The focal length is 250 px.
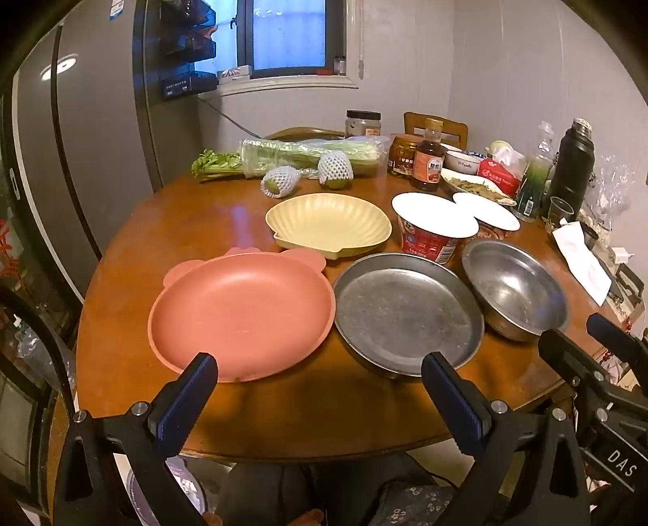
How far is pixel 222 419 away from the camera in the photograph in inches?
5.66

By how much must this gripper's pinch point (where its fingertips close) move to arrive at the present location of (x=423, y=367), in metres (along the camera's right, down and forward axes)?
(0.048, 0.005, -0.026)

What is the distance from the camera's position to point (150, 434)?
53 millimetres

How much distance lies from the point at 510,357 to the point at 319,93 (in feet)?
4.874

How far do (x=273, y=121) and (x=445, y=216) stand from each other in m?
1.311

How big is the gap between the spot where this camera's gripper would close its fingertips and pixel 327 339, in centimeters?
6.9

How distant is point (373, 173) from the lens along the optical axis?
1.681ft

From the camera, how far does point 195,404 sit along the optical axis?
0.258ft

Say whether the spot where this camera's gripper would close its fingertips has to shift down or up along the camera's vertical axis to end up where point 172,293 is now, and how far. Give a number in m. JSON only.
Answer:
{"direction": "up", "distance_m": 0.024}

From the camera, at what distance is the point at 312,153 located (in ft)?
1.365

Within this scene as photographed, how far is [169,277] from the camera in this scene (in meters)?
0.209

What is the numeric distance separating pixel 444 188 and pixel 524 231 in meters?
0.203

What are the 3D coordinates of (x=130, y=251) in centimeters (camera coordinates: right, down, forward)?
(-28.9, -4.7, 29.1)

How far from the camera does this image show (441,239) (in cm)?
23.5

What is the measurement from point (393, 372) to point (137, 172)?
3.308ft

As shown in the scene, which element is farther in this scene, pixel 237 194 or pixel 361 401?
pixel 237 194

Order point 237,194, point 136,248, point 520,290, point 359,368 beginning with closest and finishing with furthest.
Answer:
point 359,368 < point 520,290 < point 136,248 < point 237,194

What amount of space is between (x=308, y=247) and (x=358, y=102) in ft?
4.564

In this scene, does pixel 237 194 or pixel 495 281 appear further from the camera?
pixel 237 194

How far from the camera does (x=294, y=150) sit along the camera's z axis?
16.43 inches

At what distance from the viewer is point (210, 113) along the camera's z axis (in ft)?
3.517

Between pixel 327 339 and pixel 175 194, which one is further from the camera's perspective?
pixel 175 194

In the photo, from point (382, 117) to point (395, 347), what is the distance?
151.5 centimetres

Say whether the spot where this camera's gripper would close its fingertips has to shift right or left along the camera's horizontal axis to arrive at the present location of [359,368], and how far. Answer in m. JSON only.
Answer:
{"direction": "right", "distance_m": 0.029}

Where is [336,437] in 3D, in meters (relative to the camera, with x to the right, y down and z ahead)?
(0.010, 0.101, 0.139)

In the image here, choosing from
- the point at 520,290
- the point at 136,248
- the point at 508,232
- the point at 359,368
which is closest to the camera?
the point at 359,368

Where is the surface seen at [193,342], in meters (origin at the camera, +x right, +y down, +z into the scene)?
(-0.105, 0.049, 0.181)
